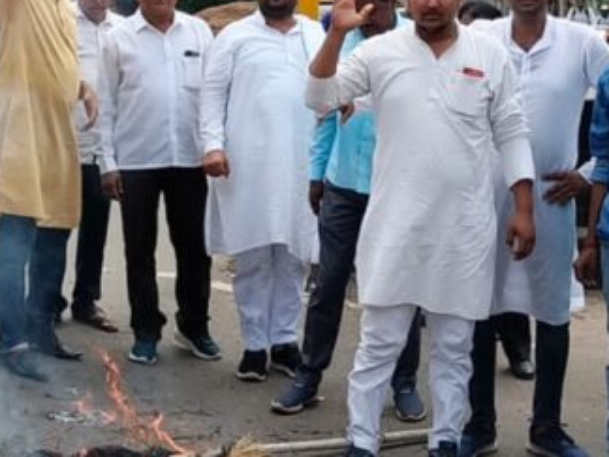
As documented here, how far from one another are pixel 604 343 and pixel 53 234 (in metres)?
3.01

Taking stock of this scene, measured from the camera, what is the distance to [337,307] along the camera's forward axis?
6.58 m

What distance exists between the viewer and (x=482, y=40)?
566cm

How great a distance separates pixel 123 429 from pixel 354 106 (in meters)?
1.71

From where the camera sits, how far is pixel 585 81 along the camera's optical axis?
20.3ft

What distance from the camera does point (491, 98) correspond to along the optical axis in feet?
18.5

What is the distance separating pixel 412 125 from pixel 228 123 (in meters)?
1.95

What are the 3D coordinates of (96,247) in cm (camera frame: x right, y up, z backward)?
(-116, -11, -831)

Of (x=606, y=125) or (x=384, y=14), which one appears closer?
(x=606, y=125)

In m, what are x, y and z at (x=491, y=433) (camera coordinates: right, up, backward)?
(0.74, -0.81, -6.09)

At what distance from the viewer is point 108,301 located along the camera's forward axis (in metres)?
9.18

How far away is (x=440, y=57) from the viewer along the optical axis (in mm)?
5574

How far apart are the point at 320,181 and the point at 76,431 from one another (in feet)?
5.46

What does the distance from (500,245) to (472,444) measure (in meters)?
0.80

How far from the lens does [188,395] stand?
6.91 meters

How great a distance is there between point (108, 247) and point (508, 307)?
5.80 m

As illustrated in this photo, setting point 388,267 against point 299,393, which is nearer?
point 388,267

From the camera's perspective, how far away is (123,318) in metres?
8.65

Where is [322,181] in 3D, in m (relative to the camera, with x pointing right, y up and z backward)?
(0.08, 0.22, -6.93)

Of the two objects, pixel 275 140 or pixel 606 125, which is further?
pixel 275 140

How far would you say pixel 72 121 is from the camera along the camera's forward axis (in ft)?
23.6
